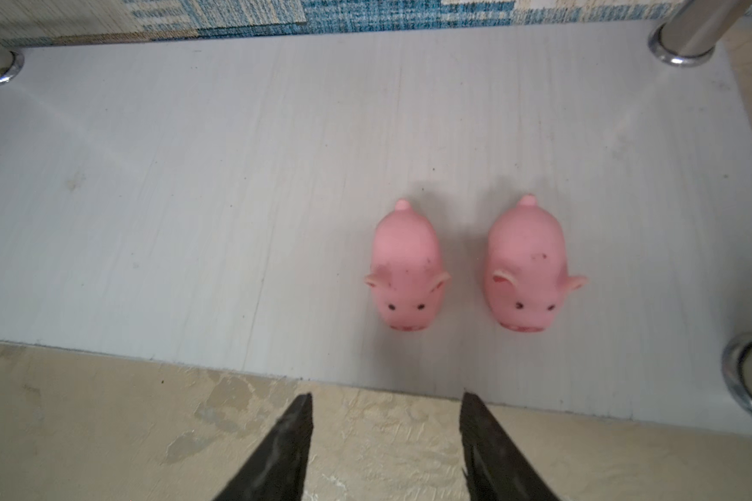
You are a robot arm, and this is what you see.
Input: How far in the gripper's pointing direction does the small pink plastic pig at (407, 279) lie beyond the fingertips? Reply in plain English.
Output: Projected onto the approach axis, the distance from the fingertips to the small pink plastic pig at (407, 279) comes to 3.7cm.
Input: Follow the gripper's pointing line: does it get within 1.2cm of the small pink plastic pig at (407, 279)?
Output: No.
